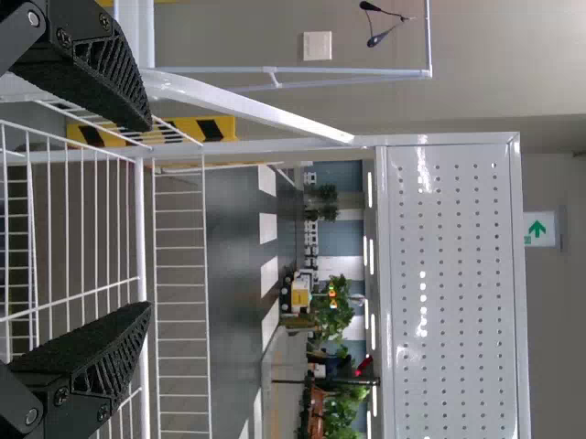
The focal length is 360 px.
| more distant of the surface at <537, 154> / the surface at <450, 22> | the surface at <537, 154> |
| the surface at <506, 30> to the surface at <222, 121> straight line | 4 ft |
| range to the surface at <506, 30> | 5 ft |
